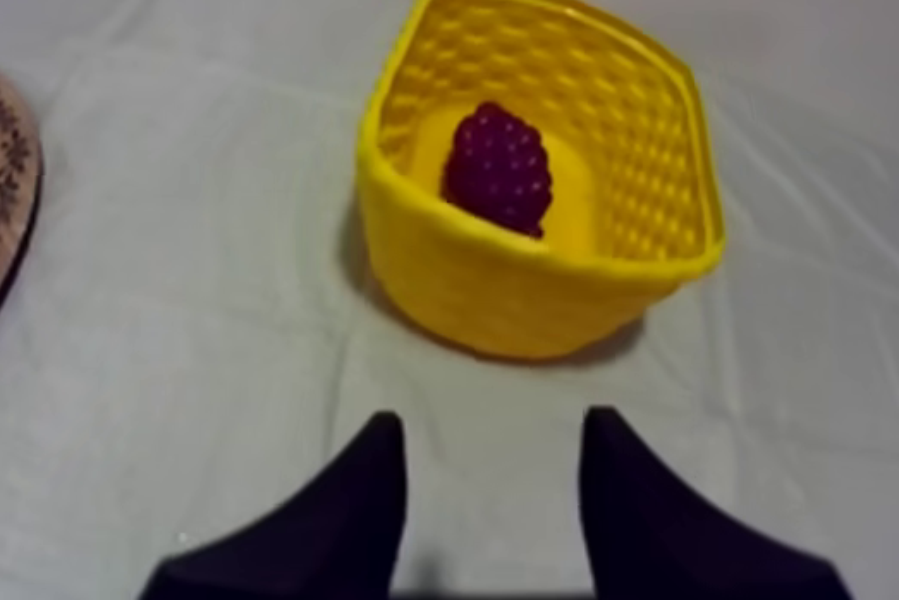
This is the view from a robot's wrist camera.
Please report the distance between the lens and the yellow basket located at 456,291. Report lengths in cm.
around 30.0 centimetres
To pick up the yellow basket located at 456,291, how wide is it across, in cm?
around 17.1 centimetres
